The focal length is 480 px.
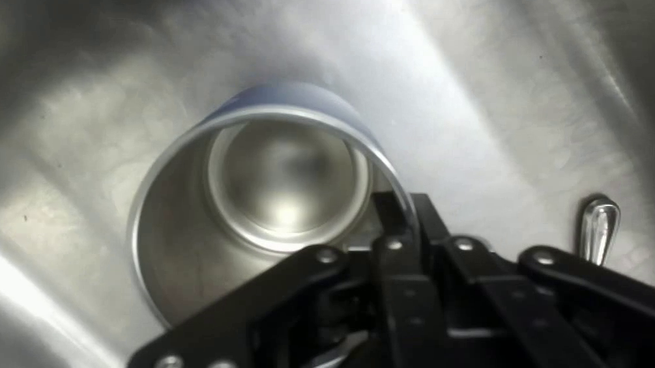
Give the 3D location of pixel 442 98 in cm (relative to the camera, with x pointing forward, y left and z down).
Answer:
(27.6, -6.6, -5.0)

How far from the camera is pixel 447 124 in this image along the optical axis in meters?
0.281

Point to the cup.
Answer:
[292,99]

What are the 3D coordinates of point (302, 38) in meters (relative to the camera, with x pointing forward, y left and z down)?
(0.262, 0.014, -0.081)

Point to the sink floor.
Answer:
(96,61)

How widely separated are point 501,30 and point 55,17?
0.243m

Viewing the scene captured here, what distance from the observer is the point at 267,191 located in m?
0.221

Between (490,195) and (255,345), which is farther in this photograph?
(490,195)

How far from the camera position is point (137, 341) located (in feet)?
1.075

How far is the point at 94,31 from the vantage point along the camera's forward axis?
10.12 inches

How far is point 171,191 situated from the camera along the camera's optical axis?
178 mm

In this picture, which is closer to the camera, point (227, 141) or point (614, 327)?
point (614, 327)

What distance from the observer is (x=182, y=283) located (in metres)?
0.175

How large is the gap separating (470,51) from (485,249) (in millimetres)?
169

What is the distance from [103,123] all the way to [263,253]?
134 mm

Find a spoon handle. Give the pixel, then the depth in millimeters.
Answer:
(599, 230), 303 millimeters

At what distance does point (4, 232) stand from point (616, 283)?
1.057ft

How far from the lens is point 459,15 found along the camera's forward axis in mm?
260

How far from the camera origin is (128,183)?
0.288 meters

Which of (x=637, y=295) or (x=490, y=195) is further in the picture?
(x=490, y=195)
